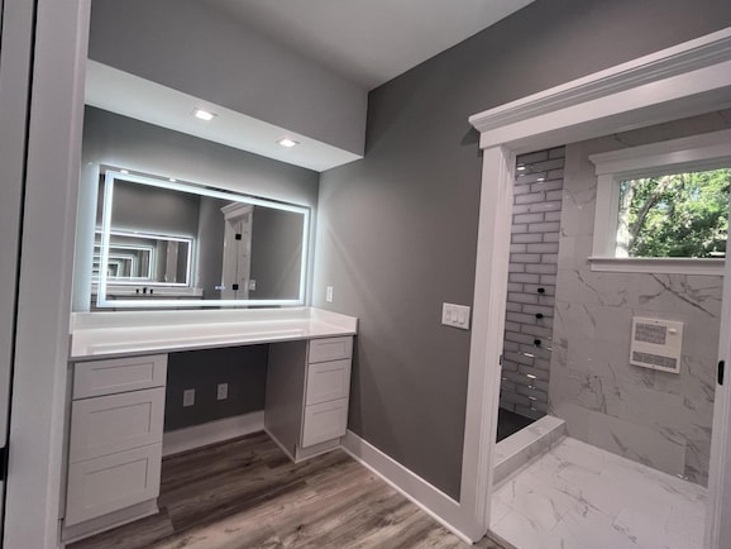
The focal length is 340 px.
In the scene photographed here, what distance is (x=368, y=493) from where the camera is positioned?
6.70 ft

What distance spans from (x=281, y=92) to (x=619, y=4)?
163cm

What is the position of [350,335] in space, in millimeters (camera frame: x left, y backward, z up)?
(111, -2458, -445)

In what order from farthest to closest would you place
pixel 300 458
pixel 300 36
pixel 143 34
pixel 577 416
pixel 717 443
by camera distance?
1. pixel 577 416
2. pixel 300 458
3. pixel 300 36
4. pixel 143 34
5. pixel 717 443

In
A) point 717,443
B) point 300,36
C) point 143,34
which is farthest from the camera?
point 300,36

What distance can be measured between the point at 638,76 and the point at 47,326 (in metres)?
1.91

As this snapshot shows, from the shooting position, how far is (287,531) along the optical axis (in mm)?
1699

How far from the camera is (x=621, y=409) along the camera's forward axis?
8.98 ft

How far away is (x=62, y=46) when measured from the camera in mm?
619

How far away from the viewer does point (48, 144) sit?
2.01ft

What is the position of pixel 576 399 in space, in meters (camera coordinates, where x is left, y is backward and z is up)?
(-1.79, -2.95, -1.06)

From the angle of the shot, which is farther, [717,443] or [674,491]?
[674,491]

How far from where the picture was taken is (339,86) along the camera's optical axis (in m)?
2.27

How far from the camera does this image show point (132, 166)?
6.77 feet

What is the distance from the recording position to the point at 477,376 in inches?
67.6

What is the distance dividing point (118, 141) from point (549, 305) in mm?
3562

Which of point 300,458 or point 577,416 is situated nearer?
point 300,458

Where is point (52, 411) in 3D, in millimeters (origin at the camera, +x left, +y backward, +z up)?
(609, -639, -266)

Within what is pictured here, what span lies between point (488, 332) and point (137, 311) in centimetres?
213

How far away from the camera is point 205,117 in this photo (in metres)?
1.92

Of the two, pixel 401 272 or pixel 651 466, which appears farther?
pixel 651 466

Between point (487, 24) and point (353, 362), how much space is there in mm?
2188

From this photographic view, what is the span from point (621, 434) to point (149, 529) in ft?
10.6
